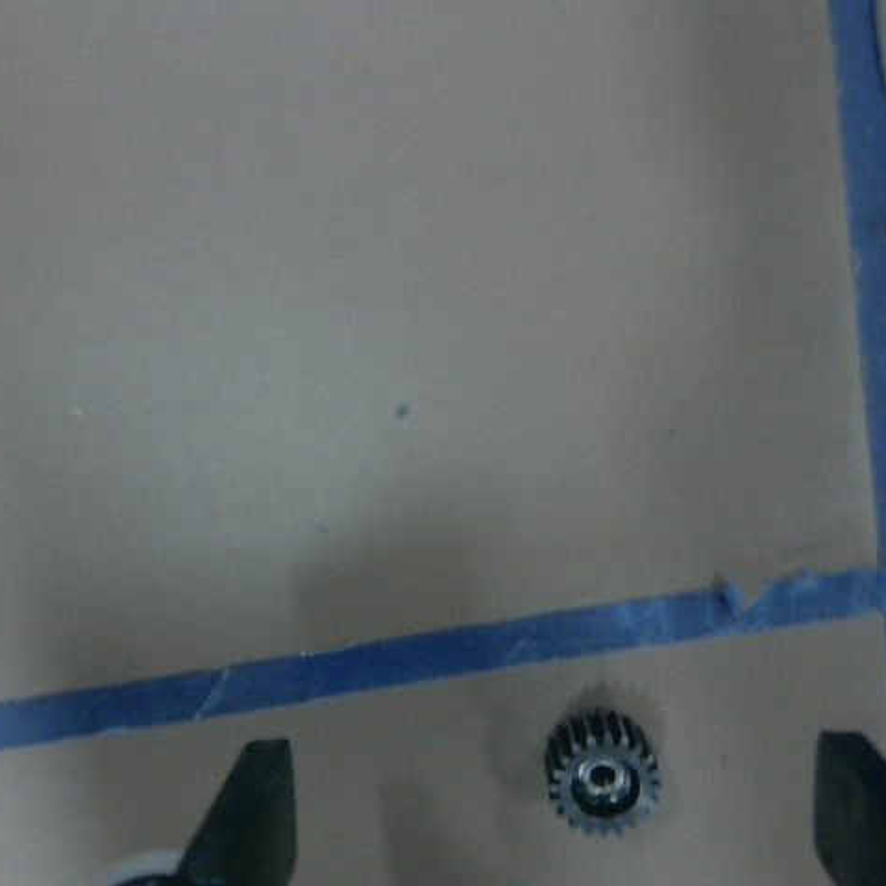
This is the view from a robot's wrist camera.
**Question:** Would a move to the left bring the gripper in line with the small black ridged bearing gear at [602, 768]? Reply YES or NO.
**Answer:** NO

